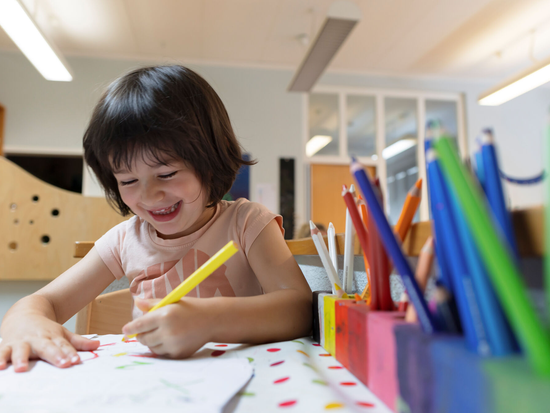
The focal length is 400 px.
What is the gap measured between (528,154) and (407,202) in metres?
4.62

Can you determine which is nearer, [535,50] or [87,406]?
[87,406]

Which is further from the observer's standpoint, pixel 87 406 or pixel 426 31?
pixel 426 31

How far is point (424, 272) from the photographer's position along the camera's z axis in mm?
274

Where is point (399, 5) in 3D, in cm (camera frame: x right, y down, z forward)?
(91, -147, 293)

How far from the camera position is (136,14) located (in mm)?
3045

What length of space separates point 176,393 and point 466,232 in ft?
0.73

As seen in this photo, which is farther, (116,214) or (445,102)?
(445,102)

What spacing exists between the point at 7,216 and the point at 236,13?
210cm

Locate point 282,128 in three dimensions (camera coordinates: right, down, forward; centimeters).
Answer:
(7, -74, 387)

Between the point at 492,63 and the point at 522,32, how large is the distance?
58 cm

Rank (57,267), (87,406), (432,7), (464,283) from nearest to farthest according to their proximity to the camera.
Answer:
(464,283)
(87,406)
(57,267)
(432,7)

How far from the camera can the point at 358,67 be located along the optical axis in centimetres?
397

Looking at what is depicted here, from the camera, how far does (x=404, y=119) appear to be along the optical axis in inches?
164

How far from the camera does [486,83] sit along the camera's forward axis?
168 inches

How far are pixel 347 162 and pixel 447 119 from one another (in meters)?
1.17

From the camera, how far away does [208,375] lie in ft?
1.09

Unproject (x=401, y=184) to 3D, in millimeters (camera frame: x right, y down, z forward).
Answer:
(1281, -224, 4079)

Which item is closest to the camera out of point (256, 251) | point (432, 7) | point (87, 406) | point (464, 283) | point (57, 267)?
point (464, 283)

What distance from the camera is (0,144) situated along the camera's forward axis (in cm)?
347

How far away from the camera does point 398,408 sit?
256mm

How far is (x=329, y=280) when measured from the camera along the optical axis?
57 cm

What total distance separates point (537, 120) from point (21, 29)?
453 cm
